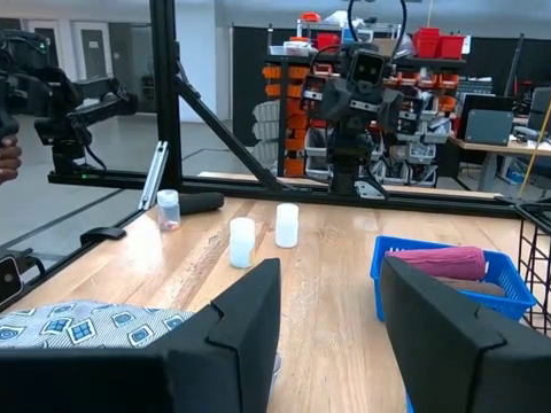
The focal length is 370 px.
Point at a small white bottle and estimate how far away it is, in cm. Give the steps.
Pixel: (168, 196)
Edges: (168, 189), (168, 230)
Size in pixels = 230 - 189 = 41 px
Real size ≈ 6.6 cm
Distance from the camera = focal length · real size / size in pixels = 370 · 6.6 / 41 = 59.6 cm
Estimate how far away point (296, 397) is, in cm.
30.2
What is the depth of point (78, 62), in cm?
450.3
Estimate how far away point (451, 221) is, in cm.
69.5
